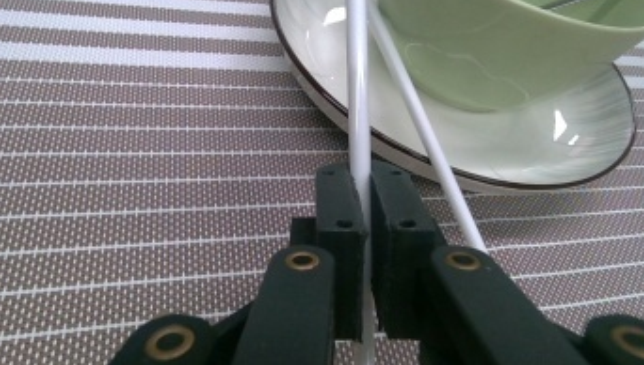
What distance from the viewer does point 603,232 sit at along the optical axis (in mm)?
185

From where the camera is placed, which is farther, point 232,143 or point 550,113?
point 550,113

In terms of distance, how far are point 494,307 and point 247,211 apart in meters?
0.105

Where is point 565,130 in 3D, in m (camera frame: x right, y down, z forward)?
(0.121, -0.026, 0.203)

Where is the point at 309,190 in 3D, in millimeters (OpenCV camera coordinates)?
(-5, 3, 163)

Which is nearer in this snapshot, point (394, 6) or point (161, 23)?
point (394, 6)

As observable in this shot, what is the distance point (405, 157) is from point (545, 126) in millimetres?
112

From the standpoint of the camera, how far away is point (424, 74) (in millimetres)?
180

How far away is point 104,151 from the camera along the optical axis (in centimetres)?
15.2

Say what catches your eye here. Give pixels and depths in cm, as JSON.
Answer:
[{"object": "saucer", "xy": [483, 149], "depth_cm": 18.7}]

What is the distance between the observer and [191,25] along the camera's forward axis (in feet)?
0.667

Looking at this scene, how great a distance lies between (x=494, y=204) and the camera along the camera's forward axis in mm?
180

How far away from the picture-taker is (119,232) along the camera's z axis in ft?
0.445

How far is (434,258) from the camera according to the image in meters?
0.073

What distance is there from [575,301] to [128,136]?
0.610 feet

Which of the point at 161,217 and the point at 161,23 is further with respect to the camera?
the point at 161,23

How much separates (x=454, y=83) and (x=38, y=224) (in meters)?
0.166

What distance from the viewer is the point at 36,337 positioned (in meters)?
0.114
